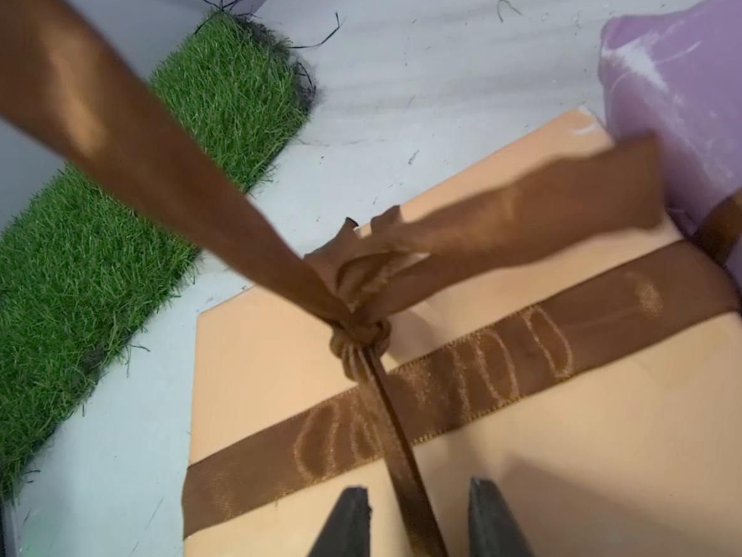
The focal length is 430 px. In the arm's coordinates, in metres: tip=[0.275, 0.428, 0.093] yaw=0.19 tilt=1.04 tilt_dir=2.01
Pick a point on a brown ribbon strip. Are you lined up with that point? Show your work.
Brown ribbon strip: pixel (659, 294)
Where the gripper would land if lowered vertically: (432, 510)
Offset right in the image ≈ 0.060 m
Offset up in the image ≈ 0.044 m
Image right, in the arm's axes = (cos(yaw), sin(yaw)) = (cos(0.19), sin(0.19)) = (0.982, 0.189)
Image up, in the arm's axes = (-sin(yaw), cos(yaw)) = (-0.189, 0.982)
Move = offset right · image right + offset up · image up = 0.060 · (0.982, 0.189) + 0.044 · (-0.189, 0.982) = (0.051, 0.055) m
New position = tip + move = (0.275, 0.428) + (0.051, 0.055) = (0.326, 0.483) m
Distance to move = √(0.051² + 0.055²) = 0.075 m
Lined up (within 0.02 m)? 0.075 ≥ 0.02, so no
